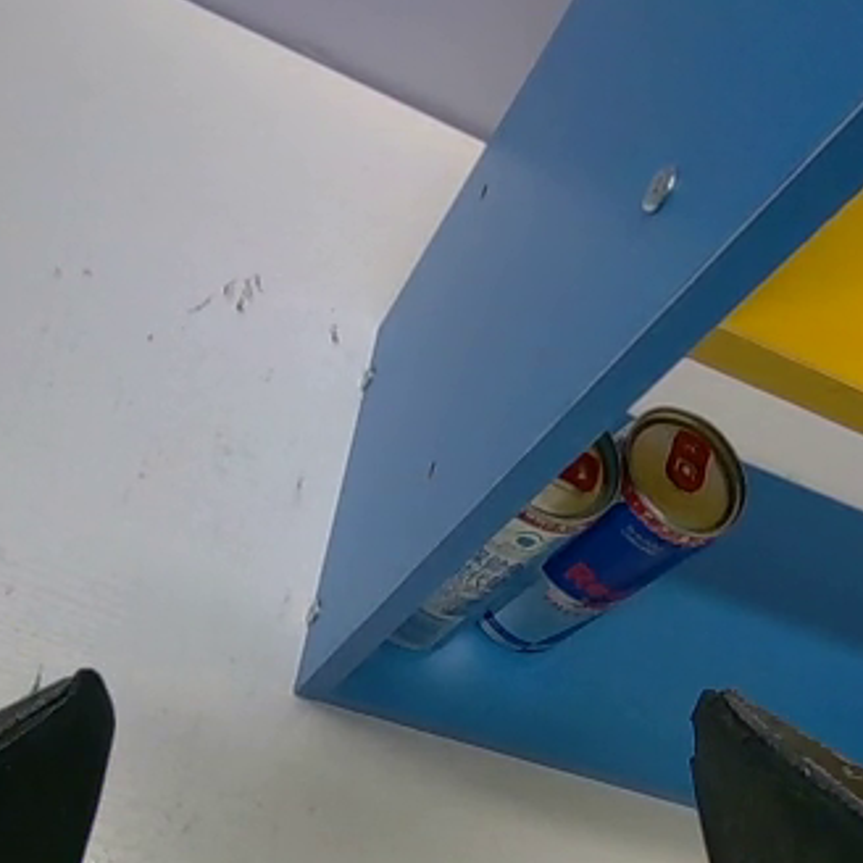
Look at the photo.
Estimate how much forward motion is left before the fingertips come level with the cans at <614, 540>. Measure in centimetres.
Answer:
17.0 cm.
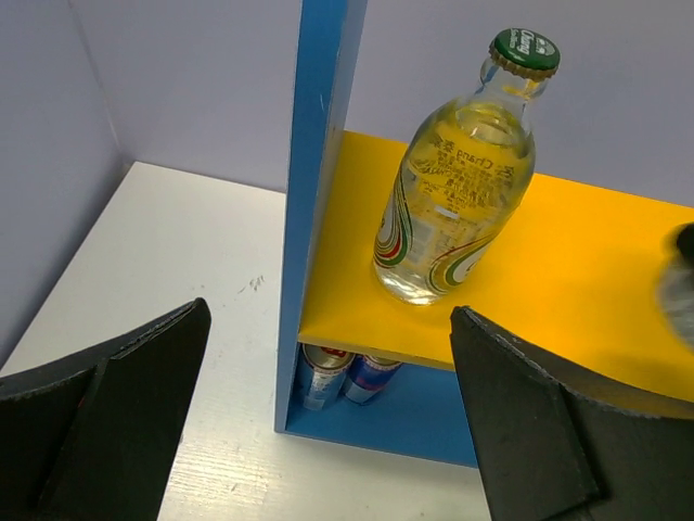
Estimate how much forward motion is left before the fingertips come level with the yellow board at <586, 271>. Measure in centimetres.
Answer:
12.6 cm.
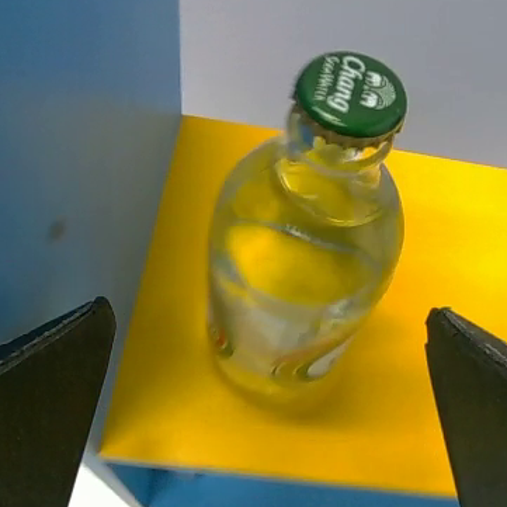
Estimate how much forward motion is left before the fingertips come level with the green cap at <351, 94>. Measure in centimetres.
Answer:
2.9 cm.
